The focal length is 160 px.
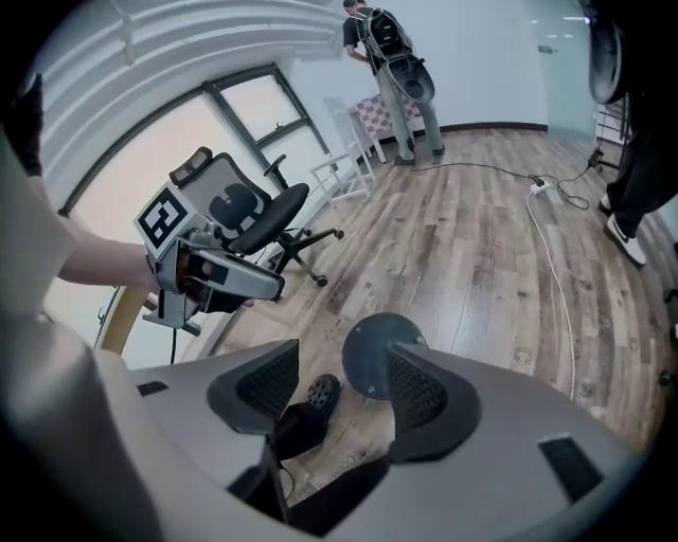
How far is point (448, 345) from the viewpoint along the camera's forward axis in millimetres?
451

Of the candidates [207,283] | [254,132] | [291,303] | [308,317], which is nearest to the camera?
[207,283]

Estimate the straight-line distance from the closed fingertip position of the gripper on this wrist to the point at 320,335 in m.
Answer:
0.674

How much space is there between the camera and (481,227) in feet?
2.101

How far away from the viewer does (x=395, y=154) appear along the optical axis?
5.817ft

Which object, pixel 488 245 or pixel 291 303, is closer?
pixel 488 245

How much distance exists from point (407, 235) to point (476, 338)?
60.8cm

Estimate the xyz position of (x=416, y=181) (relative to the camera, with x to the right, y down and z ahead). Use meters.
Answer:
(0.631, -0.710, 1.152)

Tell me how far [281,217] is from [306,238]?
0.365 metres

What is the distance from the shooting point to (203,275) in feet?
0.421

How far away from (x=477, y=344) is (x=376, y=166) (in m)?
2.021

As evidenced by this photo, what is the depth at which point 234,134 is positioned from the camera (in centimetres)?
111.5

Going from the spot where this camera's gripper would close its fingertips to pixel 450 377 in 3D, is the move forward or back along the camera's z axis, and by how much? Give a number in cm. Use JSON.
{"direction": "back", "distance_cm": 6.1}

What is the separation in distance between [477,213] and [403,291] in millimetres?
628

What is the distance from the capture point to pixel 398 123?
3.721ft

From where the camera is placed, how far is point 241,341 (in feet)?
3.106

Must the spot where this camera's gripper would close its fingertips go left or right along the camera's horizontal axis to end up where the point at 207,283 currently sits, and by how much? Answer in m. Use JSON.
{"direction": "left", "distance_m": 0.122}

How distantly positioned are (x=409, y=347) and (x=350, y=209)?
1.393 m

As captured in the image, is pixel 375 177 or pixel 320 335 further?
pixel 375 177

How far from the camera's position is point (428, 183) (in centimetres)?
106.4

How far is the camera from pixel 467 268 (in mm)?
571

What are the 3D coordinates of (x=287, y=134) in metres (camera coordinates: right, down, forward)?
(-0.608, -1.538, 1.490)

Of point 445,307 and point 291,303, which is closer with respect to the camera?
point 445,307

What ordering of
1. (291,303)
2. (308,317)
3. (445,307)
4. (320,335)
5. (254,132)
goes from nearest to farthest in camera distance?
(445,307)
(320,335)
(308,317)
(291,303)
(254,132)

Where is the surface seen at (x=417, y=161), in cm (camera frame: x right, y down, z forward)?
(80.1, -109.5, 137.7)

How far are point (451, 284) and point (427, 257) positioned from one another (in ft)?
0.588

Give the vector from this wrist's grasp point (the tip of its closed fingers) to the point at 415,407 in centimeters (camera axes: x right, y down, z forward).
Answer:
(4.3, 1.4, -4.9)
